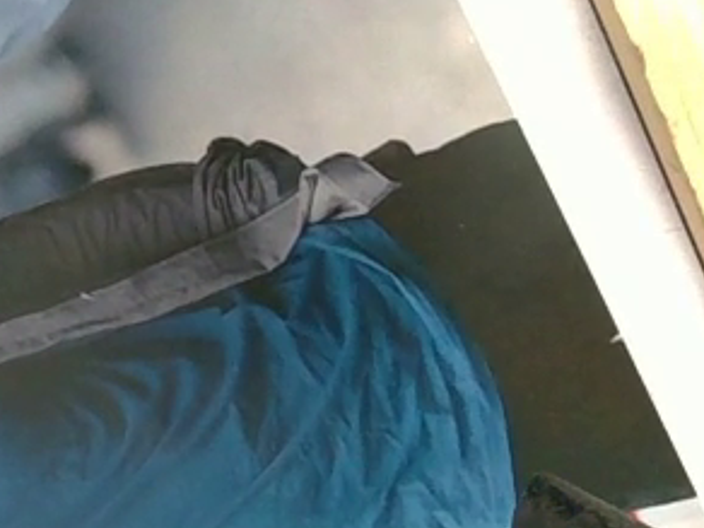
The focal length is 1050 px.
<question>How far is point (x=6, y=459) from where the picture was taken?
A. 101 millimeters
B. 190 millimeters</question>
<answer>B. 190 millimeters</answer>
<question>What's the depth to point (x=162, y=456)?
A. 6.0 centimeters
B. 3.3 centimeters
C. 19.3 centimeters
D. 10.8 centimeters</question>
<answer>C. 19.3 centimeters</answer>
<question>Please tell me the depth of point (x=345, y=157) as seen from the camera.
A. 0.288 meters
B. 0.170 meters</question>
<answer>B. 0.170 meters</answer>
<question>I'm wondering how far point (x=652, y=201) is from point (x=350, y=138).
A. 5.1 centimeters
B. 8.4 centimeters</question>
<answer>A. 5.1 centimeters</answer>
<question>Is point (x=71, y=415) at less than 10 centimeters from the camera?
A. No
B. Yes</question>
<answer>A. No</answer>
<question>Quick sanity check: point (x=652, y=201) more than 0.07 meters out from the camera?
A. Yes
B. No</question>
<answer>A. Yes</answer>
